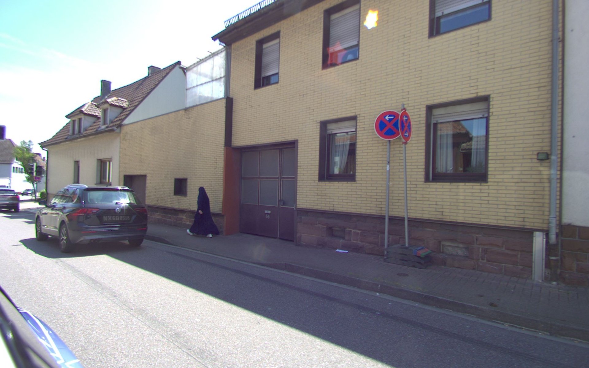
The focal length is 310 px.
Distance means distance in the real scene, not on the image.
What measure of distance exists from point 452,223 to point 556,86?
2.55m

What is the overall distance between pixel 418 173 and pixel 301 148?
3.07 metres

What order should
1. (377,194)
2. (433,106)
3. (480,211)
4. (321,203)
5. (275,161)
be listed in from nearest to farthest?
(480,211)
(433,106)
(377,194)
(321,203)
(275,161)

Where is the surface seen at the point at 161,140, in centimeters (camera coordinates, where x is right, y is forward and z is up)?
(-525, 1253, 168)

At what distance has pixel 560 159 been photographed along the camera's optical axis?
453cm

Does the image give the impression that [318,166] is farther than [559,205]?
Yes

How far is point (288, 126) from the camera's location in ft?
27.2

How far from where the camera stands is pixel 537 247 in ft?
15.5

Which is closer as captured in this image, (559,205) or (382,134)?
(559,205)

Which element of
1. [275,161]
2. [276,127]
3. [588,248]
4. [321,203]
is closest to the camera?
[588,248]

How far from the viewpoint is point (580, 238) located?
444 centimetres

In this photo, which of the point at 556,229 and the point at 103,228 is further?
the point at 103,228

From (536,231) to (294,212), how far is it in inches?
210

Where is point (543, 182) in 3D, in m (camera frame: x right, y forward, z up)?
(3.90, 4.71, 0.00)

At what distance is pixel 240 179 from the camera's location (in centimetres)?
1019

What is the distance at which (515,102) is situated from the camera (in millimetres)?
4982

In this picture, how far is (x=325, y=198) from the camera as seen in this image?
24.3 ft

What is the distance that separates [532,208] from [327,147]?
4.26 m

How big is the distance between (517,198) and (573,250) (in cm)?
98

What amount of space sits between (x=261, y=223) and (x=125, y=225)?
3815 mm

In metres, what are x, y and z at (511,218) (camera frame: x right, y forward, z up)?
(3.60, 4.97, -0.55)

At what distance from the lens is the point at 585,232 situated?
4.40 m

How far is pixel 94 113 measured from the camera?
19.0 meters
